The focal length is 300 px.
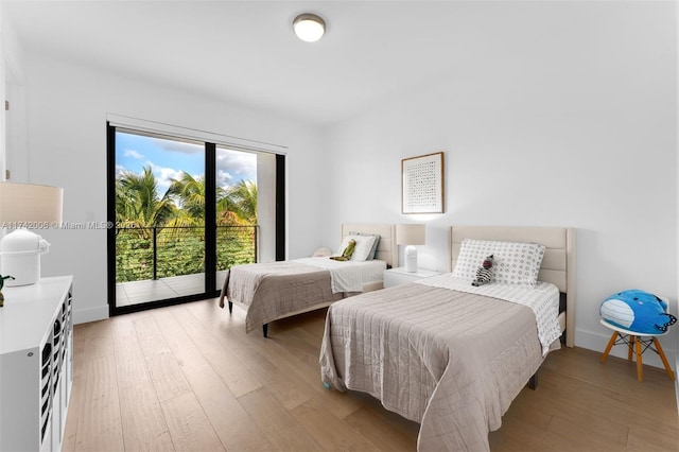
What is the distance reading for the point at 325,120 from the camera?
495cm

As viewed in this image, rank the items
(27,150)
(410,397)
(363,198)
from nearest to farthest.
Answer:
(410,397) < (27,150) < (363,198)

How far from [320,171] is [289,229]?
1235 mm

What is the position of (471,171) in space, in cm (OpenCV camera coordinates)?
(146, -60, 327)

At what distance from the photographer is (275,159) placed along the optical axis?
4918 mm

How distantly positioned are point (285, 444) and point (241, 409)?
42 cm

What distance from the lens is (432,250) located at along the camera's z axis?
11.9 ft

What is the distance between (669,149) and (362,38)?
256cm

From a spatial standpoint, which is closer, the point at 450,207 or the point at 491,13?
the point at 491,13

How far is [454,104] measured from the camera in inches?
133

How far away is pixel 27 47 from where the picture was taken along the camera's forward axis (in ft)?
9.35

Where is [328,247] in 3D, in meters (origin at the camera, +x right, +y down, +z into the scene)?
(-0.20, 0.39, 5.24)

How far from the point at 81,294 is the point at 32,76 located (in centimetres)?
224

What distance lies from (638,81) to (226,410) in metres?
3.79

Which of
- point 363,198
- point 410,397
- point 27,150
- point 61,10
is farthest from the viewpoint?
point 363,198

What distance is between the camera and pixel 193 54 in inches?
117

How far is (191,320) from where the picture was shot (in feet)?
10.8

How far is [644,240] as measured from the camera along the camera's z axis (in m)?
2.29

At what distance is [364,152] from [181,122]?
2527 millimetres

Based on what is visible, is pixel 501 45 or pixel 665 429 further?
pixel 501 45

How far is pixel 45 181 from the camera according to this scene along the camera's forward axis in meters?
2.99

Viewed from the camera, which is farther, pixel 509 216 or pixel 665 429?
pixel 509 216

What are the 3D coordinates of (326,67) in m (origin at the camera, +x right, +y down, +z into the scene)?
(-0.15, -1.73, 3.23)
